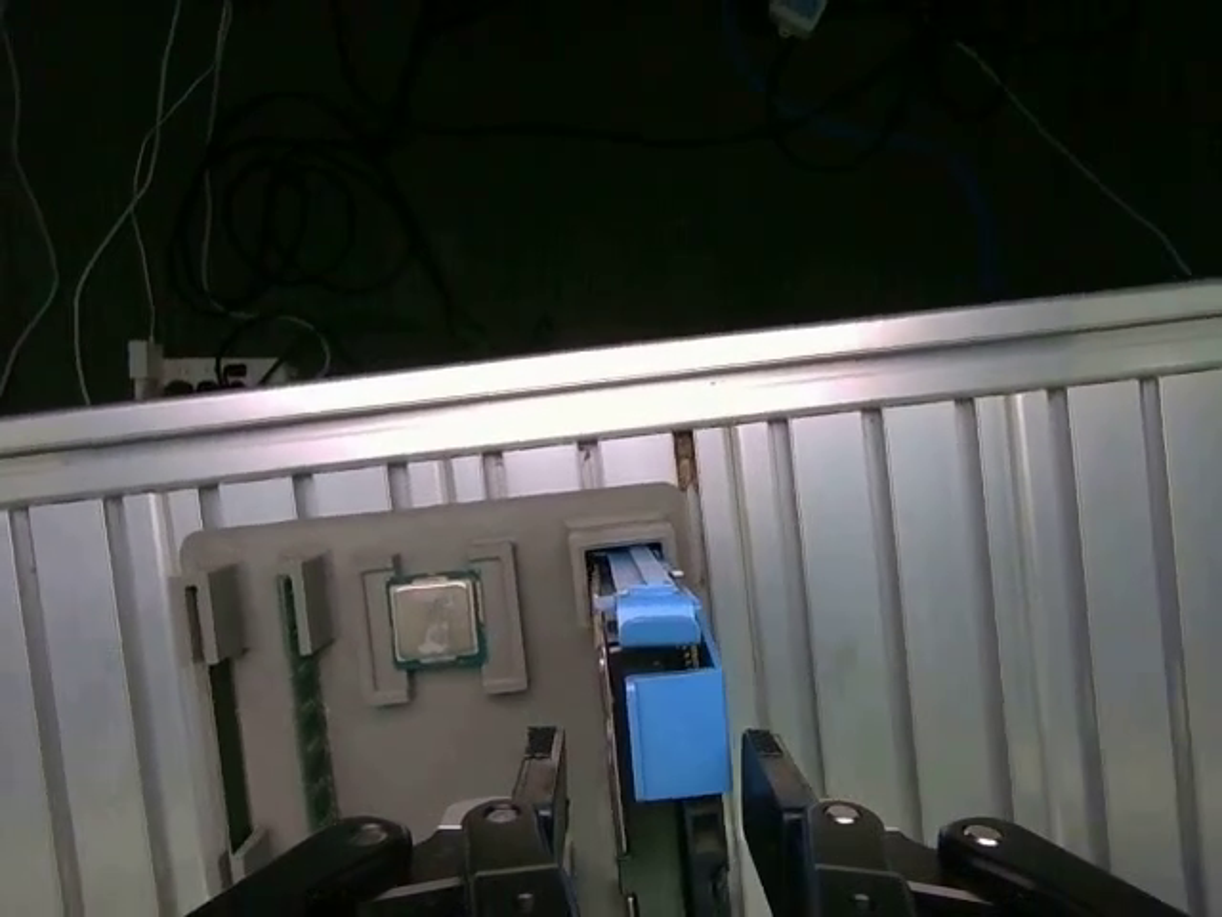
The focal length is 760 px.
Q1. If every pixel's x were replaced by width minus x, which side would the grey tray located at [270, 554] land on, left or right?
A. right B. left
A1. A. right

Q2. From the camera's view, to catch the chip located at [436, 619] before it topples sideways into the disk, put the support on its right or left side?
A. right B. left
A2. A. right

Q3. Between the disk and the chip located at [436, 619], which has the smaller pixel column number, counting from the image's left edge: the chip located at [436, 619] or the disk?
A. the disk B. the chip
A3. B. the chip

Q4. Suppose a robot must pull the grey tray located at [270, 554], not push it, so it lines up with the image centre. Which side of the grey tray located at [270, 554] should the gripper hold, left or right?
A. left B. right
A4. B. right

